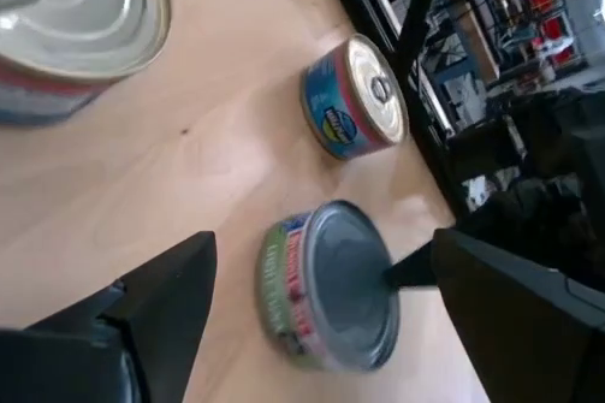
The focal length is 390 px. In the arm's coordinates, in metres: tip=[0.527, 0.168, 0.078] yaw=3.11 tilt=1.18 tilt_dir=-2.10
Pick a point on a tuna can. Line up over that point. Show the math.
Tuna can: pixel (328, 307)
Spot straight below the gripper: (157, 304)
Offset right in the image ≈ 0.075 m
Offset up in the image ≈ 0.010 m
Image right, in the arm's axes = (cos(yaw), sin(yaw)) = (cos(3.11), sin(3.11)) = (-1.000, 0.032)
Image up, in the arm's axes = (-sin(yaw), cos(yaw)) = (-0.032, -1.000)
Move = offset right × image right + offset up × image up = 0.075 × (-1.000, 0.032) + 0.010 × (-0.032, -1.000) = (-0.075, -0.008) m
Target = tip + move = (0.527, 0.168) + (-0.075, -0.008) = (0.452, 0.160) m
Length of the move = √((-0.075)² + (-0.008)²) = 0.075 m
Already lined up (within 0.02 m)? 0.075 ≥ 0.02, so no
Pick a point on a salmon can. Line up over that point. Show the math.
Salmon can: pixel (353, 102)
Spot straight below the gripper: (157, 304)
Offset right in the image ≈ 0.087 m
Offset up in the image ≈ 0.145 m
Image right, in the arm's axes = (cos(yaw), sin(yaw)) = (cos(3.11), sin(3.11)) = (-1.000, 0.032)
Image up, in the arm's axes = (-sin(yaw), cos(yaw)) = (-0.032, -1.000)
Move = offset right × image right + offset up × image up = 0.087 × (-1.000, 0.032) + 0.145 × (-0.032, -1.000) = (-0.092, -0.142) m
Target = tip + move = (0.527, 0.168) + (-0.092, -0.142) = (0.435, 0.026) m
Length of the move = √((-0.092)² + (-0.142)²) = 0.169 m
Already lined up (within 0.02 m)? 0.169 ≥ 0.02, so no
